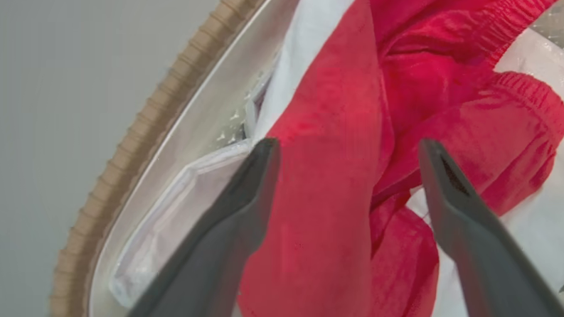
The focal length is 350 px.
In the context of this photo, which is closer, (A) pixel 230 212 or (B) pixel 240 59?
(A) pixel 230 212

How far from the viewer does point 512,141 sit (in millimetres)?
145

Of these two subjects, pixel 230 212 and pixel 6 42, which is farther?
pixel 6 42

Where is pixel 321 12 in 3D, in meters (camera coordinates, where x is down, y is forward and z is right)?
(-0.062, 0.140, 0.016)

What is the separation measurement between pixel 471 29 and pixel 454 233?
5.33 inches

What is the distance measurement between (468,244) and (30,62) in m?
0.37

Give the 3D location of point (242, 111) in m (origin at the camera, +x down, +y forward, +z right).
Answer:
(-0.024, 0.182, -0.020)

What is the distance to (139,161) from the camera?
0.14 metres

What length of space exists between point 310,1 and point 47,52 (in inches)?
11.00

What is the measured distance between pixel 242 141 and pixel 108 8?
0.725ft

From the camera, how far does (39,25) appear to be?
0.32m

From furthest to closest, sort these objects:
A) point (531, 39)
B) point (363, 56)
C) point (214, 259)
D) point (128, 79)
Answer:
1. point (128, 79)
2. point (531, 39)
3. point (363, 56)
4. point (214, 259)

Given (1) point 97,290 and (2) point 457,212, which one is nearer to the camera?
(2) point 457,212

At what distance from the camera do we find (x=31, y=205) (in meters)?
0.32

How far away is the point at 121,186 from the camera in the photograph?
0.14 meters

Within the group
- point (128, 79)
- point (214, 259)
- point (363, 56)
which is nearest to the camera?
point (214, 259)

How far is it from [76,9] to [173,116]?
0.808 ft

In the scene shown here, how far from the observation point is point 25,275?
1.057 feet

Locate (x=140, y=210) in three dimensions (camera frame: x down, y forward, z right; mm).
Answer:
(21, 156, -58)

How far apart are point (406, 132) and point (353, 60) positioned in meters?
0.06

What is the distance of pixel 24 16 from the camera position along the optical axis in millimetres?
323

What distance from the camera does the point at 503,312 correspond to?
0.06 meters

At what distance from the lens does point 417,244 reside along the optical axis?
0.568 feet
